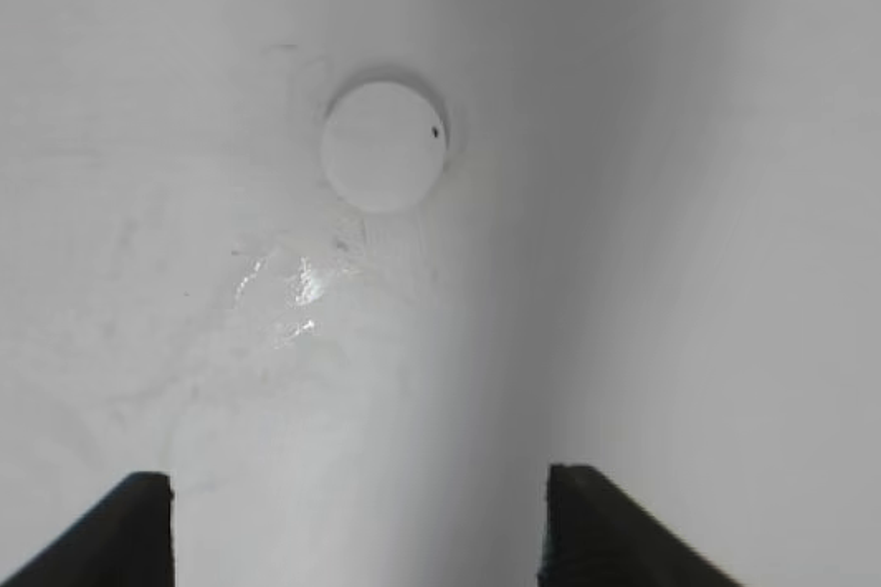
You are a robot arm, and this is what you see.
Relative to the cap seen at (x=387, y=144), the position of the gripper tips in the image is lower.
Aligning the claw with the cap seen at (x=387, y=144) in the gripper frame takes 1.2 centimetres to the right and 2.9 centimetres up.
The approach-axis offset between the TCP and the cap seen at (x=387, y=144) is 15.7 centimetres.
